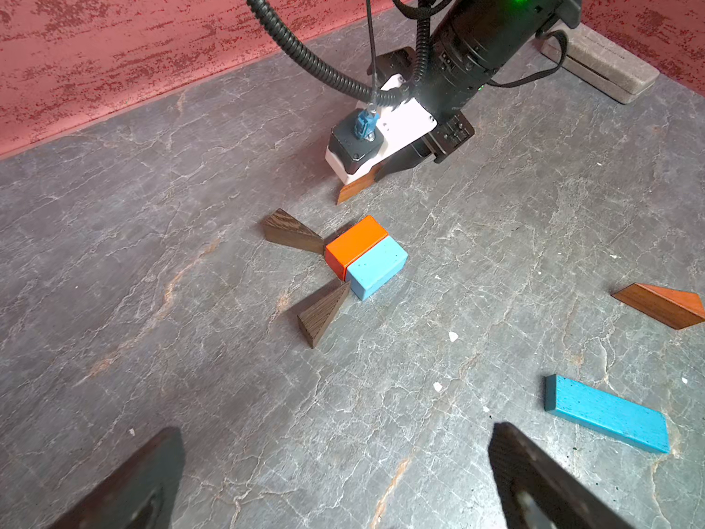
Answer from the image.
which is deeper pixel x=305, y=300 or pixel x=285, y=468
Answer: pixel x=305, y=300
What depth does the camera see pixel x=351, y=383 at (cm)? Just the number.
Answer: 28.1
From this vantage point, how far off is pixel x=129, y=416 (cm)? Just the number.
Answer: 25.2
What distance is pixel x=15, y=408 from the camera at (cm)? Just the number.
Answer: 24.6
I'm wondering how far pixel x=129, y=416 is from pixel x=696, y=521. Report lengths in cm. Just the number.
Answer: 46.0
